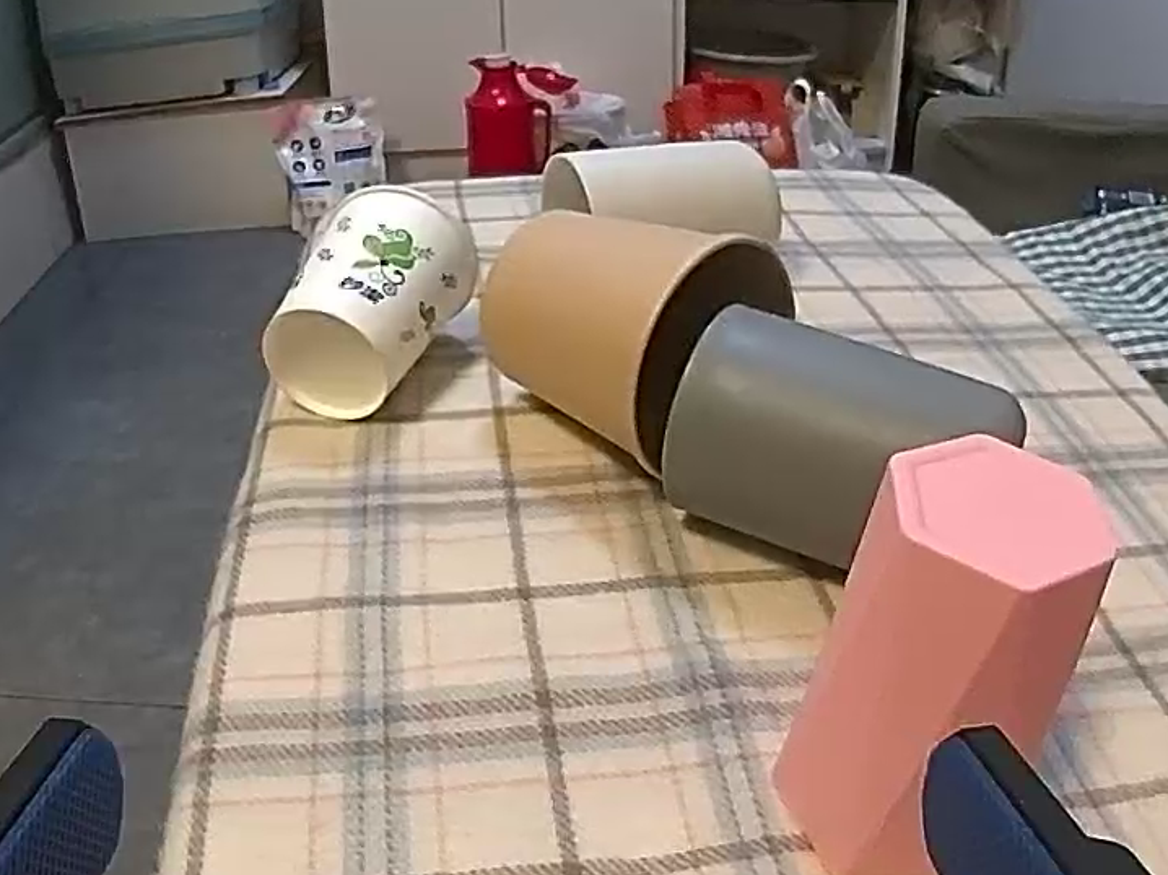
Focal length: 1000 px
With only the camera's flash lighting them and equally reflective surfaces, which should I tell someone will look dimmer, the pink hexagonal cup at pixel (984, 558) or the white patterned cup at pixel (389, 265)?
The white patterned cup.
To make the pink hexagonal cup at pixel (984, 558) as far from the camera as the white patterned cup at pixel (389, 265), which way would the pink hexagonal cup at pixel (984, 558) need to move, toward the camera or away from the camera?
Away from the camera.
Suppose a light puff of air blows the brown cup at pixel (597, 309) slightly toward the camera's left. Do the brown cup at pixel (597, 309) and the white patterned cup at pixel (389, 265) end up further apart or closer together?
Closer together.
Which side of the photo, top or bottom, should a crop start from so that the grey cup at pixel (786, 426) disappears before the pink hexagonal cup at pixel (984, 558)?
Top.
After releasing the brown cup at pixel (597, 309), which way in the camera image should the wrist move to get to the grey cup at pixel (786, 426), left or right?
Right.
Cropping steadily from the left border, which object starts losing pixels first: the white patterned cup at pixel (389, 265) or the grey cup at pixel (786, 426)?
The white patterned cup.
